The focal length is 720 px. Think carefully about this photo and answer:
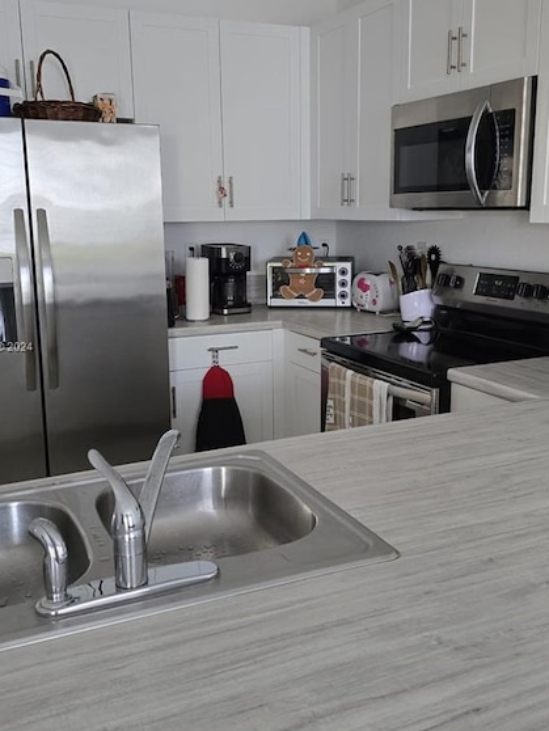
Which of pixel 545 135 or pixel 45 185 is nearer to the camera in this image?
pixel 545 135

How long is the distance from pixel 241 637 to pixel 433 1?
2472mm

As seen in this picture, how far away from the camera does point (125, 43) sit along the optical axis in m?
3.11

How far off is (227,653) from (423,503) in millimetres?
487

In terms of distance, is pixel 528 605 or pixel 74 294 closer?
pixel 528 605

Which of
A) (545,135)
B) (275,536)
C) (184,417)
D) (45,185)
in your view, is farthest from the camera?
(184,417)

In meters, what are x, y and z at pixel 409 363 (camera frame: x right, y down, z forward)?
(0.45, -0.01, 2.39)

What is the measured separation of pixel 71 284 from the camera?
2.71 m

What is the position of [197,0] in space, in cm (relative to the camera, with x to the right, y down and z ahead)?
(-38, -180, 351)

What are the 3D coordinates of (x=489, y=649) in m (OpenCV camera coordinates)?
(0.23, 0.31, 0.78)

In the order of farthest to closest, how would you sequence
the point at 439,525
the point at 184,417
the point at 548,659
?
the point at 184,417 → the point at 439,525 → the point at 548,659

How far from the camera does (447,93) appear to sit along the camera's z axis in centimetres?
254

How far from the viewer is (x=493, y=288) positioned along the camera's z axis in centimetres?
278

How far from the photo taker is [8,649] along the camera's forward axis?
2.61 feet

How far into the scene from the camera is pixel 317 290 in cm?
352

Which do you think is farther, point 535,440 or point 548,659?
point 535,440

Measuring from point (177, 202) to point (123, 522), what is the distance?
2.62 meters

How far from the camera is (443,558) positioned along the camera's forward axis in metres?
0.98

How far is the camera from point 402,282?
3.34 metres

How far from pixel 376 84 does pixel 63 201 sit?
4.50 feet

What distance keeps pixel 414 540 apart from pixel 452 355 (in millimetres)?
1598

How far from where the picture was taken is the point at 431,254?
3.17 metres

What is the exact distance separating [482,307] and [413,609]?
2.13 metres
